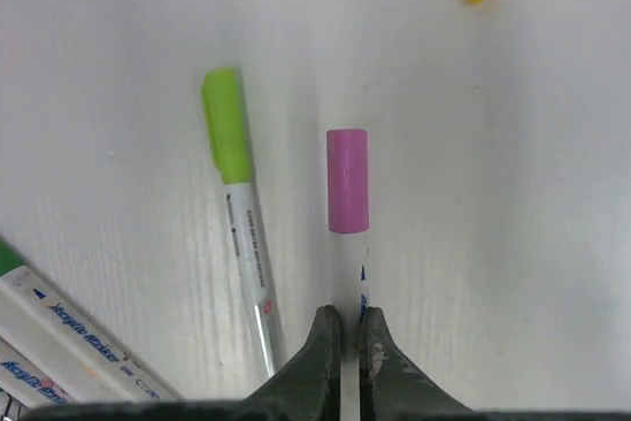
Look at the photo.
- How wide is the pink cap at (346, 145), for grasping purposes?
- 0.5 inches
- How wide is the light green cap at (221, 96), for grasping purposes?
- 0.6 inches
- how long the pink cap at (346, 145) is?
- 1.2 inches
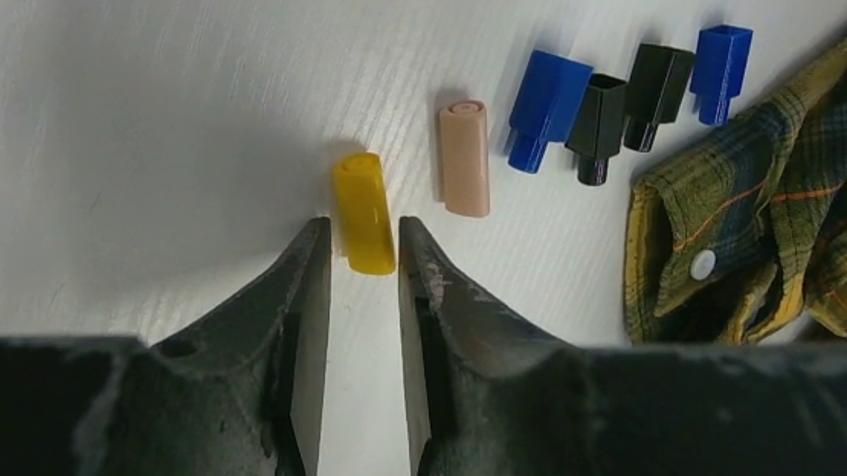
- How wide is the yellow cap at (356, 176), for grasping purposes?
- 0.5 inches
